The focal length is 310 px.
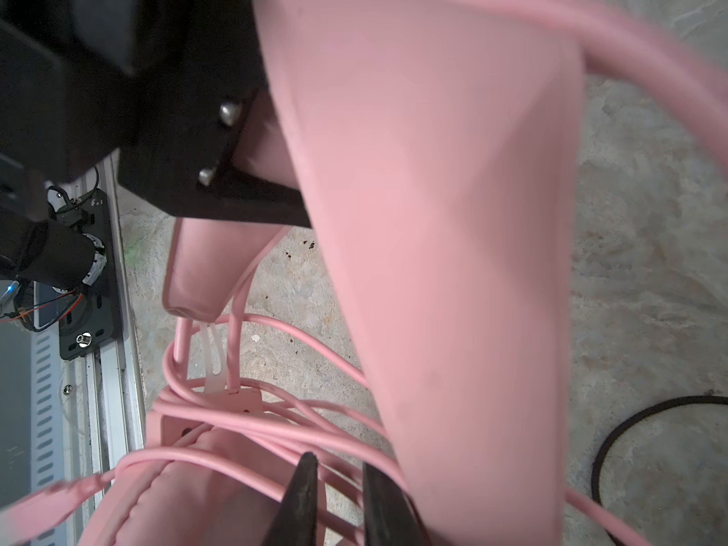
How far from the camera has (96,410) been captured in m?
0.287

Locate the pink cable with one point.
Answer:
(250, 426)

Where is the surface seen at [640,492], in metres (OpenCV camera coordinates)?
(0.184, 0.138, 0.211)

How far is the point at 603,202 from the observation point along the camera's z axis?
0.929ft

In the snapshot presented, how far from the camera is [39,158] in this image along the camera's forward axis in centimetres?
6.0

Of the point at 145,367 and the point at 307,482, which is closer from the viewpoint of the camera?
the point at 307,482

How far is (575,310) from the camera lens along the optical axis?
0.256 meters

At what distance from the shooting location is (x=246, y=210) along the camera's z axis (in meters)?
0.101

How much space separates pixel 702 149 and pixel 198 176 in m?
0.390

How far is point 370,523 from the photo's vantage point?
0.066 meters

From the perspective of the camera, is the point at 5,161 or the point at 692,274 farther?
the point at 692,274

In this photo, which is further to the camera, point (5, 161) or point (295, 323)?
point (295, 323)

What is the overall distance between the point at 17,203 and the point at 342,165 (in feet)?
0.257

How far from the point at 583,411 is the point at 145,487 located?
27.3cm

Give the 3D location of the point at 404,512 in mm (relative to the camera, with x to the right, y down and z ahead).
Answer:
(9, 51, 67)

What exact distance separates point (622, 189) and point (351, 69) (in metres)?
0.324

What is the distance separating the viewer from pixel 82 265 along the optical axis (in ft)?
1.034

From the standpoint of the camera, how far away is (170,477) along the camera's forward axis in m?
0.104
